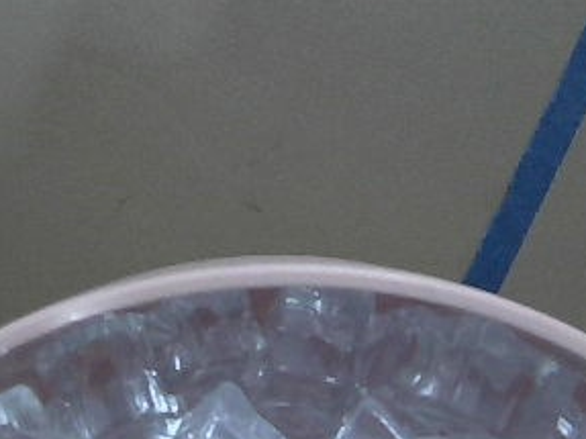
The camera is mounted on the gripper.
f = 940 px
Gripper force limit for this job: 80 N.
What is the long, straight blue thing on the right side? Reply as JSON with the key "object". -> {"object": "strip of blue tape"}
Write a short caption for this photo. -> Clear, ice-like chunks in a pink-rimmed container.
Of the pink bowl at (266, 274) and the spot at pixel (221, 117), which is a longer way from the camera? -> The spot at pixel (221, 117)
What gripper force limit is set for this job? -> 80 N
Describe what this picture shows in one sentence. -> A close view of a round, pale pink-rimmed container holding clear, ice-like pieces, on a plain grey-brown surface with a strip of blue tape.
